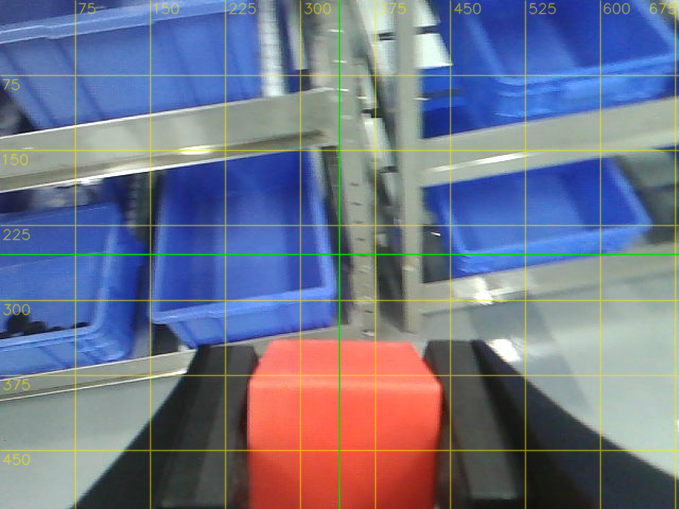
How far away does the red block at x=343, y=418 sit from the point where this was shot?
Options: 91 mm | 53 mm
91 mm
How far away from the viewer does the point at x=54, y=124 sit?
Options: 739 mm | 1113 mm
739 mm
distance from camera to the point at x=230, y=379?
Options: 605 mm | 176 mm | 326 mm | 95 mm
95 mm
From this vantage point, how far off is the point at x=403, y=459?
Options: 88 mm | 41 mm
88 mm
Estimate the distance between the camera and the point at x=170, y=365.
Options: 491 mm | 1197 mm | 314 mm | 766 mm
1197 mm
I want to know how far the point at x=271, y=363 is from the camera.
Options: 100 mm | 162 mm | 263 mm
100 mm
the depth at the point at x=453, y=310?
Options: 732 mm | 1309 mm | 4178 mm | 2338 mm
1309 mm
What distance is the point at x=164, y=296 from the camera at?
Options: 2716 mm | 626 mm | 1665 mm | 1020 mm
1020 mm
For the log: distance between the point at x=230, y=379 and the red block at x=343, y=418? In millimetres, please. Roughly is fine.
21 mm.
